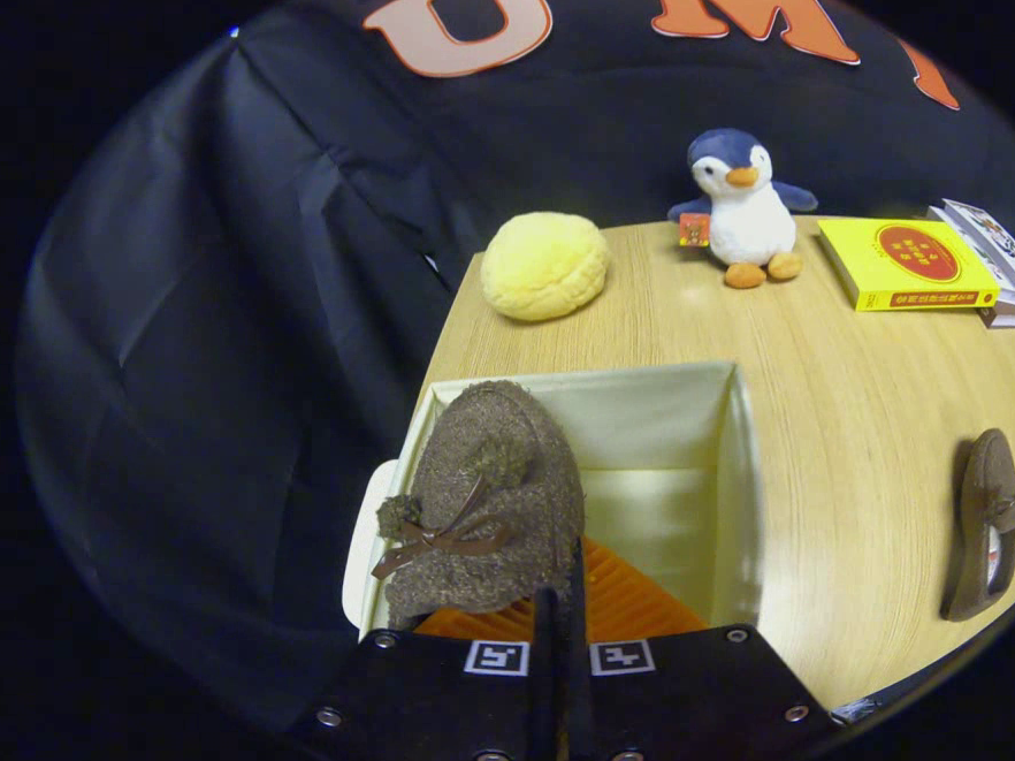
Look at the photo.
<question>Spin the picture half a turn in its own plane. Which side of the yellow bread-shaped squishy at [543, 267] is the plush penguin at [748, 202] on then, right or left?</question>
<answer>left</answer>
<question>Measured horizontally, which is nearer the left border of the photo: the plush penguin or the yellow bread-shaped squishy?</question>
<answer>the yellow bread-shaped squishy</answer>
